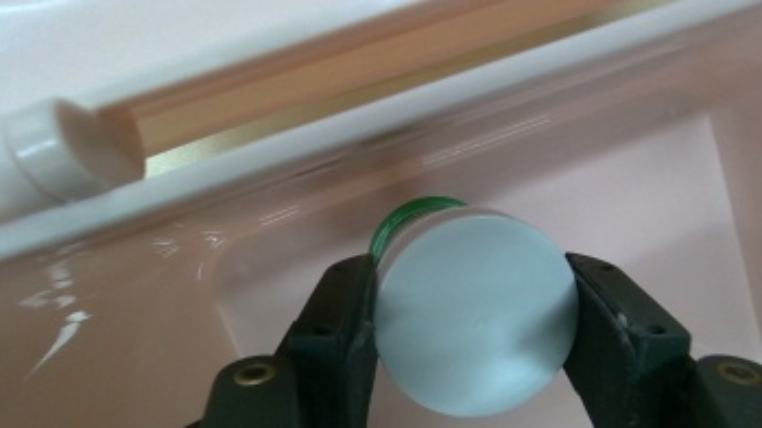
If the screen darkens row by row starting at the bottom, which of the small bottle at (474, 317) or the round end cap at (53, 153) goes dark first? Answer: the small bottle
Pulling the round end cap at (53, 153) to centre it in the picture: is the leading edge its left or right side? Answer: right
Excluding the object nearer the left edge of the view, which one remains, the small bottle at (474, 317) or the round end cap at (53, 153)? Answer: the small bottle
